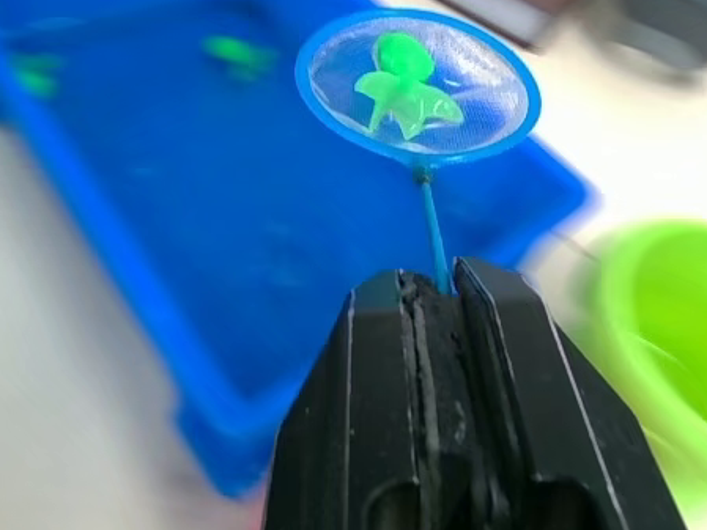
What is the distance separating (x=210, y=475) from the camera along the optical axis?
0.230 m

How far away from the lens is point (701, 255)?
9.89 inches

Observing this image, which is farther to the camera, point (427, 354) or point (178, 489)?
point (178, 489)

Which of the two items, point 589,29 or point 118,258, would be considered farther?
point 589,29

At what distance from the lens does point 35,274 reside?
270 millimetres

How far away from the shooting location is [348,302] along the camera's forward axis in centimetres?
7.5

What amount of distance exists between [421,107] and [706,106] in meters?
0.384

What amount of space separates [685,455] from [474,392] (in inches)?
6.41

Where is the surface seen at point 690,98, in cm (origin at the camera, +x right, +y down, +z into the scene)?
(26.5, -13.1, 45.8)

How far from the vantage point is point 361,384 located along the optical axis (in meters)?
0.063

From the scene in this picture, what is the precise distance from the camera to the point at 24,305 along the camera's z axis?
26.2cm

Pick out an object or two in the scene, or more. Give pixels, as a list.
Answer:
- net (416, 88)

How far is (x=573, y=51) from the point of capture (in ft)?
1.528

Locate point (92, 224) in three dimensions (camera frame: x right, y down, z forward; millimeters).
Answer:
(-98, -16, 238)

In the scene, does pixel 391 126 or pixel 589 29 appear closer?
pixel 391 126

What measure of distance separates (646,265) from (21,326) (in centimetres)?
25.6

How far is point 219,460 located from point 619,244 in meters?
0.172

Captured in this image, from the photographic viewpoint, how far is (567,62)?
45.7 centimetres
